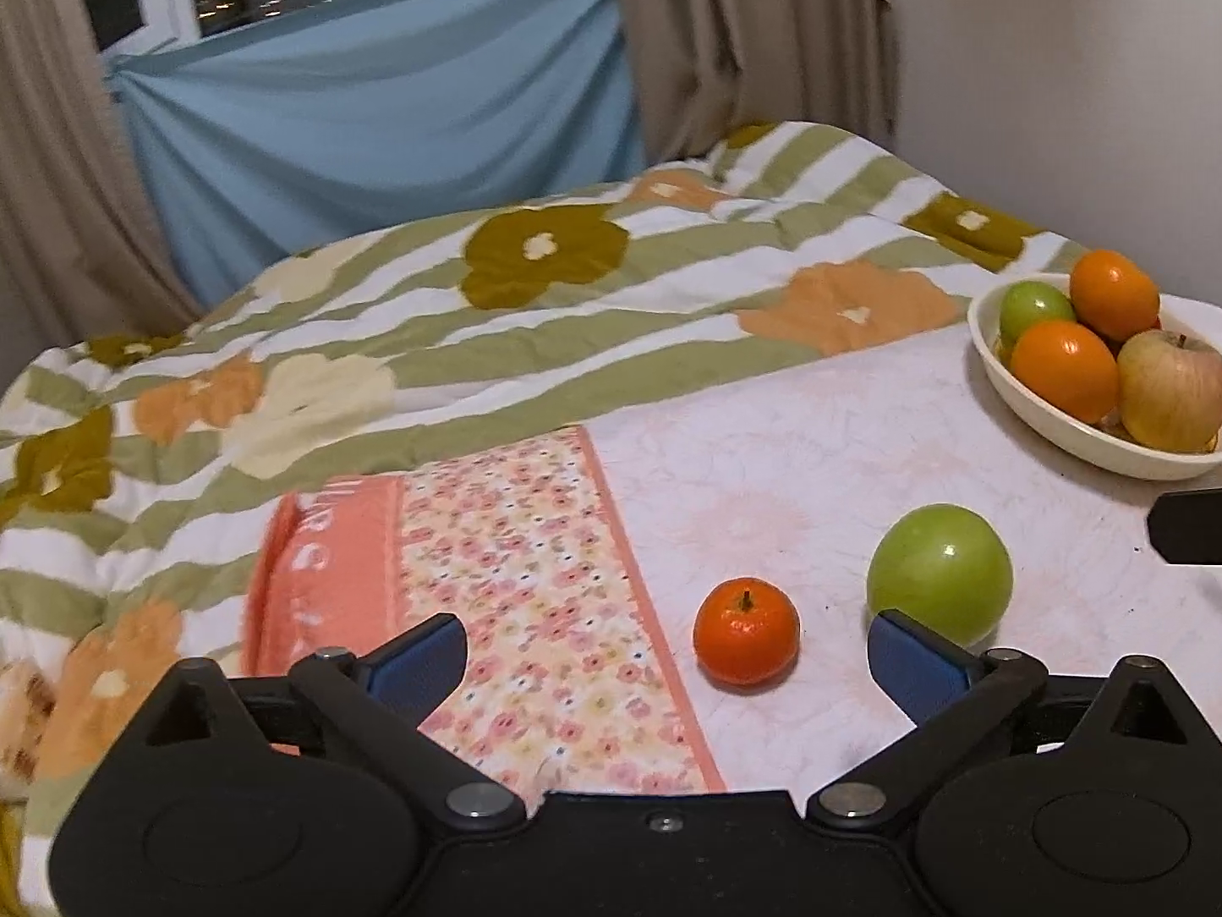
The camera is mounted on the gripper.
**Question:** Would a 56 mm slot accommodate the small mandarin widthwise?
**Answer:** yes

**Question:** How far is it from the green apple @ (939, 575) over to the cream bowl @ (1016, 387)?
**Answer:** 143 mm

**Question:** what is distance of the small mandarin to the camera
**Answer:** 214 mm

